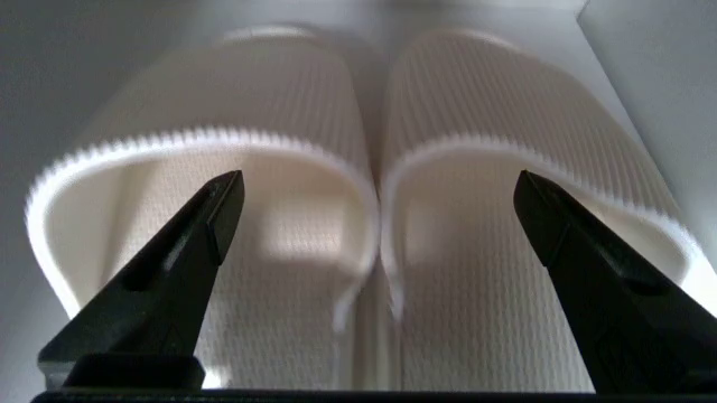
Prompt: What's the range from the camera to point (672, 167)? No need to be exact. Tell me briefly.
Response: Close to 188 mm.

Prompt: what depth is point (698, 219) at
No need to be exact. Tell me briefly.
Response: 176 mm or so.

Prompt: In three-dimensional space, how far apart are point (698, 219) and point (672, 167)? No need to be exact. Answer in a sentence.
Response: It's about 29 mm.

